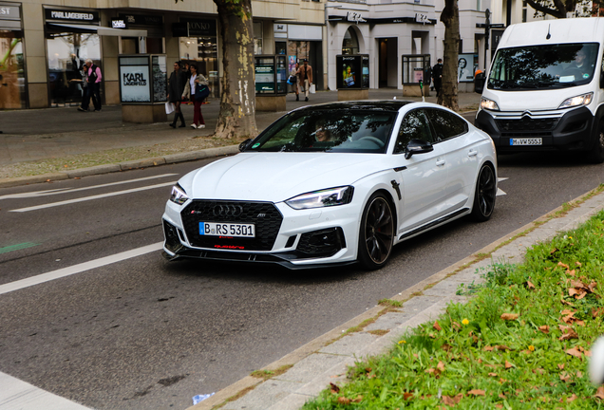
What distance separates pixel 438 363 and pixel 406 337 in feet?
1.22

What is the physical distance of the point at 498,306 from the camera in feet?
14.9

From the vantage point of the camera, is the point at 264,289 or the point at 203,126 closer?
the point at 264,289

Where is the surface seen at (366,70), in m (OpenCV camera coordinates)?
(2.95, -6.19, 34.09)

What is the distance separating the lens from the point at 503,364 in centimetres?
377

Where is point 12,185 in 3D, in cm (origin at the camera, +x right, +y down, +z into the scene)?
(-501, -34, 1282)

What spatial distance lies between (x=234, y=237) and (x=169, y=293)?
672 mm

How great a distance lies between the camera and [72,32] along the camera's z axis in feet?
98.7

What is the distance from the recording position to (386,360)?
12.5 ft

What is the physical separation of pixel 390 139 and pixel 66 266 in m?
3.20

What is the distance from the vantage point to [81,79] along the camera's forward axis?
30.7 m

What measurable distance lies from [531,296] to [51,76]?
2798 cm

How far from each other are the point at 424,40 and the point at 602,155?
41.1 meters

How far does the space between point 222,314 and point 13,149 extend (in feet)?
42.9

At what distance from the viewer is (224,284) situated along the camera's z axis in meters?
6.07

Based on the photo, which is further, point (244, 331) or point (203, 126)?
point (203, 126)

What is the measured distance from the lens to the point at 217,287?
5996 mm

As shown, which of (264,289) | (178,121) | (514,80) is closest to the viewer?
(264,289)

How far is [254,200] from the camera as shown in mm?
5832

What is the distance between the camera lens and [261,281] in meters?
6.13

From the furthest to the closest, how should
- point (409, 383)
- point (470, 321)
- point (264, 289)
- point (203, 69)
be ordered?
1. point (203, 69)
2. point (264, 289)
3. point (470, 321)
4. point (409, 383)

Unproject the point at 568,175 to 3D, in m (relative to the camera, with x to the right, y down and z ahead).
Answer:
(4.36, -0.49, 12.12)

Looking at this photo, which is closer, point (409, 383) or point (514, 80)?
point (409, 383)
